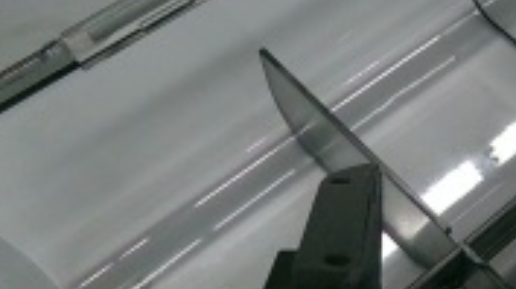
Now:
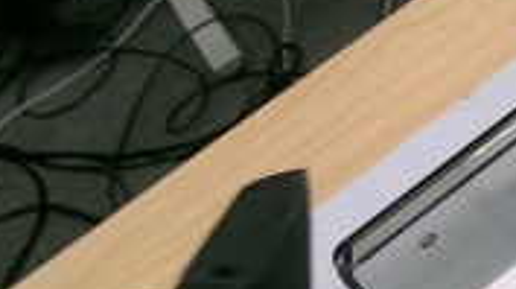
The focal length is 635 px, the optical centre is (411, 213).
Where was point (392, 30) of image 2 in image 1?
out of view
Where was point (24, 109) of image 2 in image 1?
out of view
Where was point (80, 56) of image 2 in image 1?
out of view
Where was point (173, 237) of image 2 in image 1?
out of view
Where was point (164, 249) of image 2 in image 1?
out of view
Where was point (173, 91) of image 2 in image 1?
out of view
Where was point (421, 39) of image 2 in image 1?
out of view
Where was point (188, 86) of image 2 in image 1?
out of view
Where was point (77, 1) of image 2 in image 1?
out of view
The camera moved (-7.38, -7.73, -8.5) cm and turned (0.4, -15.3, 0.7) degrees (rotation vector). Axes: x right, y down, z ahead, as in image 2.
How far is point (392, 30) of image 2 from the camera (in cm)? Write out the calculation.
In image 1: out of view, so can't triangulate
Depth ≈ 38.6 cm
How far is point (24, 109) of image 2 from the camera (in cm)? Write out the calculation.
In image 1: out of view, so can't triangulate
Depth ≈ 143.7 cm
